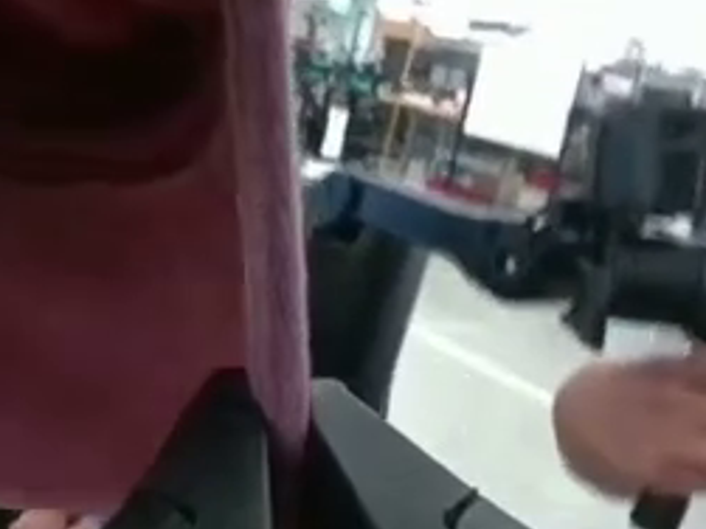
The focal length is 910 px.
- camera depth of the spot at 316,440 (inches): 3
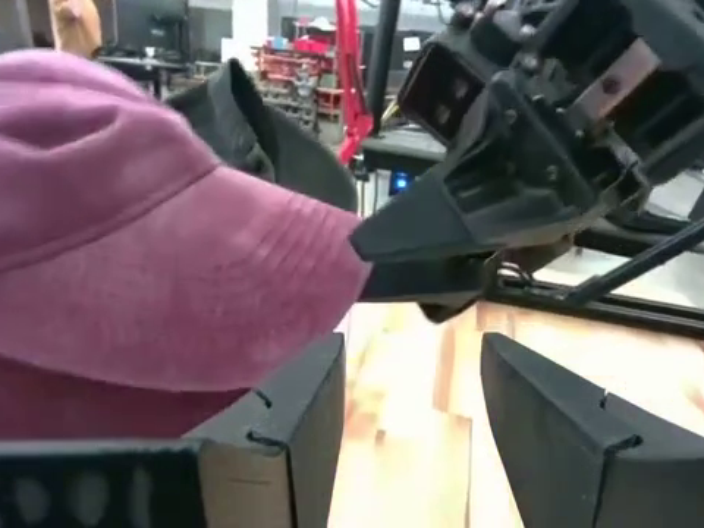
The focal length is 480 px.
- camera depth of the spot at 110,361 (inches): 6
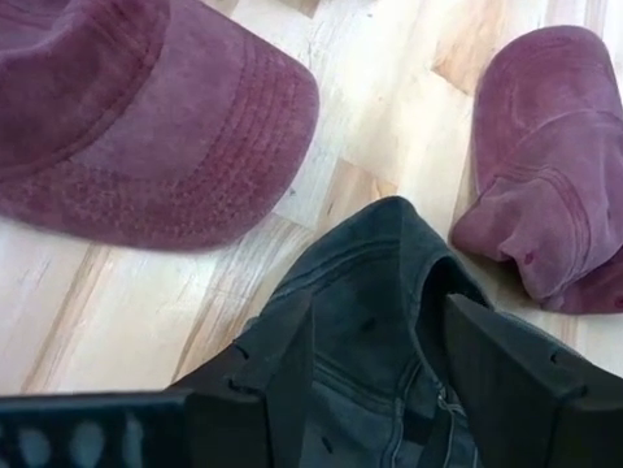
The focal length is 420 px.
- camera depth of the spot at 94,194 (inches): 7
